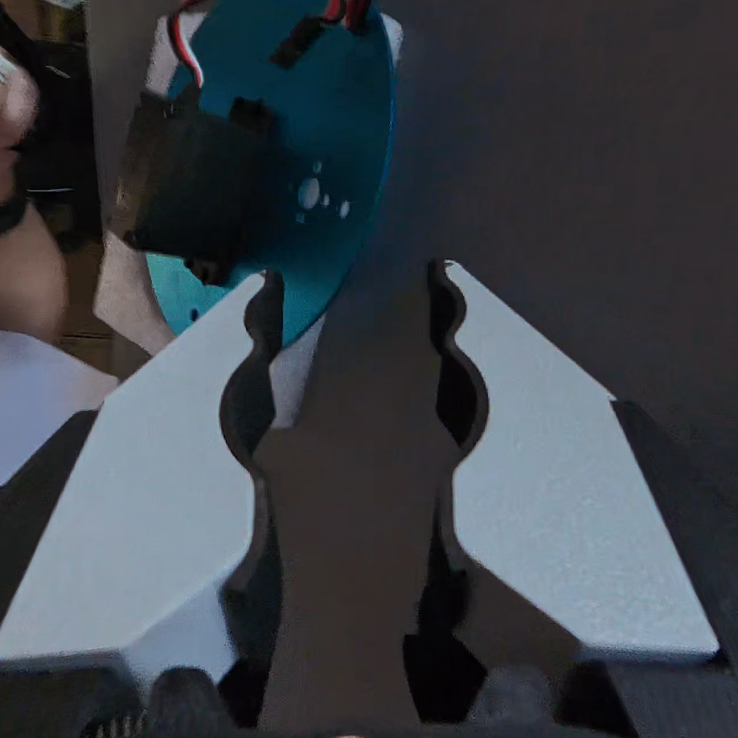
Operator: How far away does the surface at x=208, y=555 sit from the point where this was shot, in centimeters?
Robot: It's about 7.3 cm away.
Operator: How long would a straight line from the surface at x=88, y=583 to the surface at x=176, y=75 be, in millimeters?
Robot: My estimate is 197 mm.
